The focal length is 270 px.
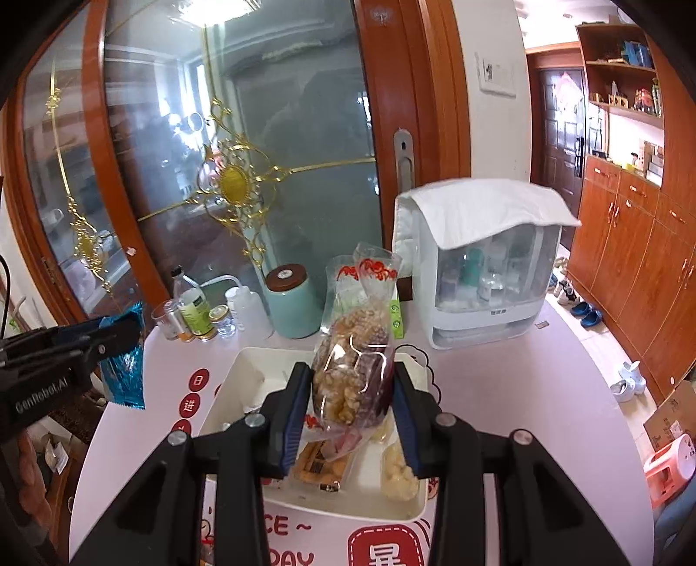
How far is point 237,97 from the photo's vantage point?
1.227 ft

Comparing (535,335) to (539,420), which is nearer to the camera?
(539,420)

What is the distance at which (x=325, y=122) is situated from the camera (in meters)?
0.425

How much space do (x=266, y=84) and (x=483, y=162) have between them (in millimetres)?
456

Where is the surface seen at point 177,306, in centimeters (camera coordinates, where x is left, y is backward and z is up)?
(41.9, -55.5, -1.7)

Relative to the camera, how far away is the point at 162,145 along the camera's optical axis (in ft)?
1.346

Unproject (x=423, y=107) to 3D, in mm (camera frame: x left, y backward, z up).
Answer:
(-139, -385, 357)

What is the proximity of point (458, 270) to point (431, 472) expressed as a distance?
0.374 m

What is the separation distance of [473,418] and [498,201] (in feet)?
1.110

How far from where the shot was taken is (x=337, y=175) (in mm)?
492

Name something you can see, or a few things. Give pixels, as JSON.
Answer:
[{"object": "clear nut bag", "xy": [353, 370]}]

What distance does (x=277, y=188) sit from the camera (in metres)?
0.501

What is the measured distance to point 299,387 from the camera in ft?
0.300

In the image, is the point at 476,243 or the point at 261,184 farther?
the point at 261,184

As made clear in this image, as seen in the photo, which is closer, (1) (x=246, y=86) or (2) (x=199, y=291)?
(1) (x=246, y=86)

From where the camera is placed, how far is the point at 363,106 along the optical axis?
1.335 feet

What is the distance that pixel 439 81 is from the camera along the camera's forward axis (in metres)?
0.339

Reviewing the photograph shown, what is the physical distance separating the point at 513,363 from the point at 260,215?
59.9 cm
